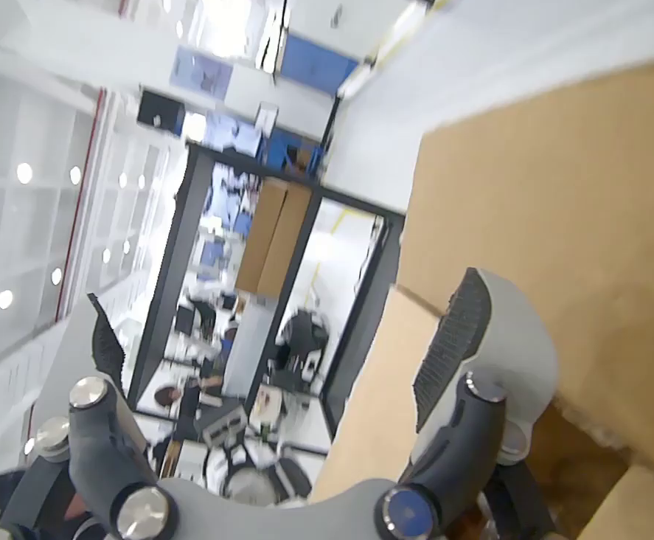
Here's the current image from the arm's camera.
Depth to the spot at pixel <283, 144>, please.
From the lens, the spot at pixel <283, 144> is about 3.58 meters away.
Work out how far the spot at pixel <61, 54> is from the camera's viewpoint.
The spot at pixel <61, 54> has a depth from the camera of 2.84 meters.
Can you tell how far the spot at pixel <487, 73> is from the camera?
Seen from the camera, the spot at pixel <487, 73> lies at a depth of 1.68 meters.
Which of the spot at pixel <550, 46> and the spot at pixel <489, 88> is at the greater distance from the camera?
Of the spot at pixel <550, 46> and the spot at pixel <489, 88>, the one farther from the camera is the spot at pixel <489, 88>.
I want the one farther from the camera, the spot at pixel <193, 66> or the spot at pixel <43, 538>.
Measured from the camera, the farther of the spot at pixel <193, 66> and the spot at pixel <43, 538> is the spot at pixel <193, 66>.
